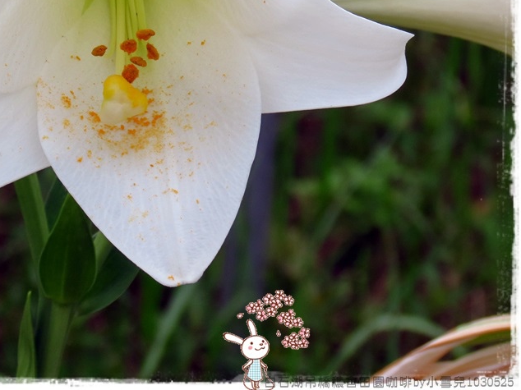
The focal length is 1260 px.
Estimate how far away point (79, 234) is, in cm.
32.7
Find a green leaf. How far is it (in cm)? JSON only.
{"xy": [68, 257], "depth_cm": 33.0}
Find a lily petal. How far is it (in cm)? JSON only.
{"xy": [161, 146], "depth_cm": 32.6}
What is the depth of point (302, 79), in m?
0.320
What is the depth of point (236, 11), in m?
0.328
